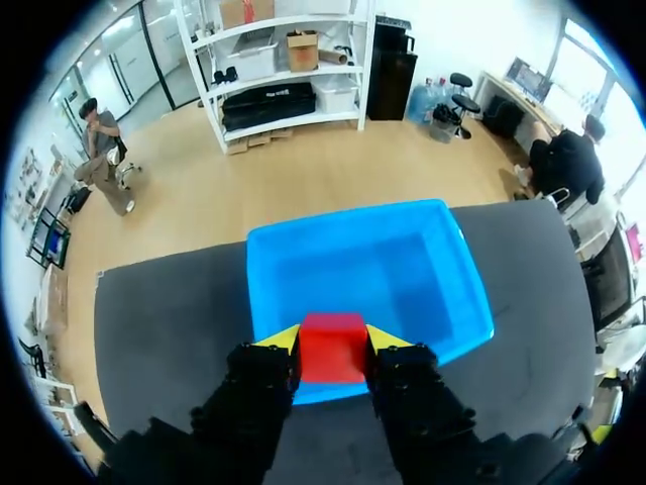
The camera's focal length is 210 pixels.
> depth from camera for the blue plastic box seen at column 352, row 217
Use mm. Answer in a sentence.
The blue plastic box seen at column 352, row 217 lies at roughly 213 millimeters from the camera.
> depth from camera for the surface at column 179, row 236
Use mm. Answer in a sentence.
The surface at column 179, row 236 lies at roughly 1091 millimeters from the camera.
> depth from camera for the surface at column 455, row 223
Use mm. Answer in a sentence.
The surface at column 455, row 223 lies at roughly 212 millimeters from the camera.
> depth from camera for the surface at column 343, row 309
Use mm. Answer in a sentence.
The surface at column 343, row 309 lies at roughly 238 millimeters from the camera.
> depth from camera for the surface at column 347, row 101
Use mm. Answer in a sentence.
The surface at column 347, row 101 lies at roughly 1304 millimeters from the camera.
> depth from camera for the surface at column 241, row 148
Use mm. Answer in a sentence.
The surface at column 241, row 148 lies at roughly 1380 millimeters from the camera.
